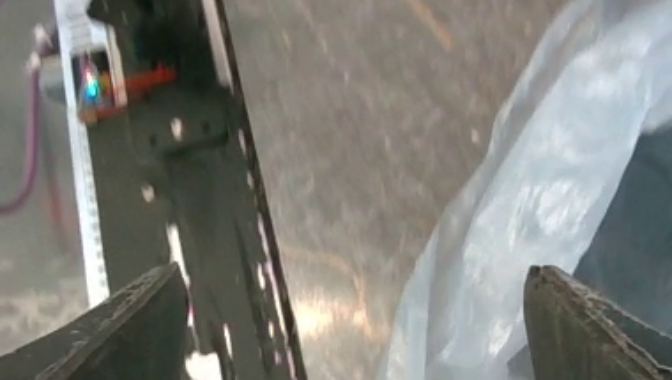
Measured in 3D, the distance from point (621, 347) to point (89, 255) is 49.5 cm.
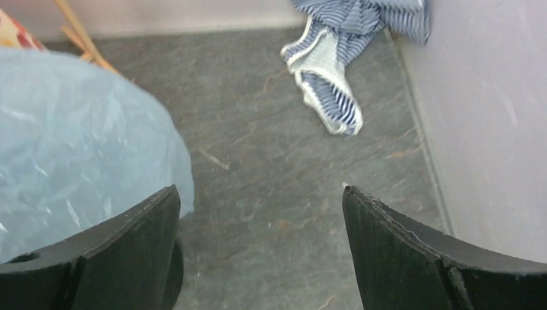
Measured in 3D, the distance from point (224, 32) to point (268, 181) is 35.9 cm.
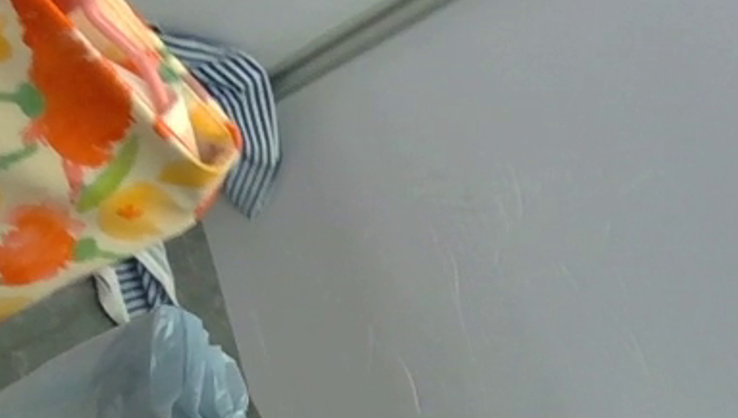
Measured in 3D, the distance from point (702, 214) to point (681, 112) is 8.8 cm.
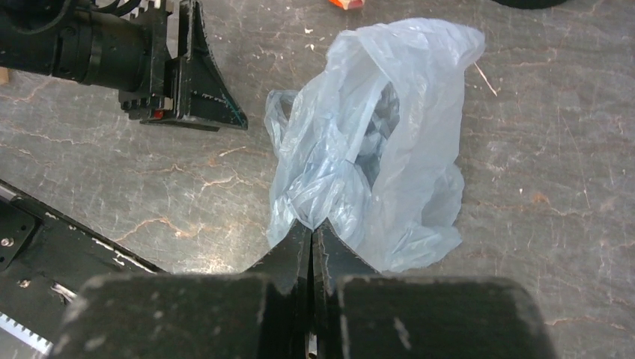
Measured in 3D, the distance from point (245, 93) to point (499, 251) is 35.5 cm.
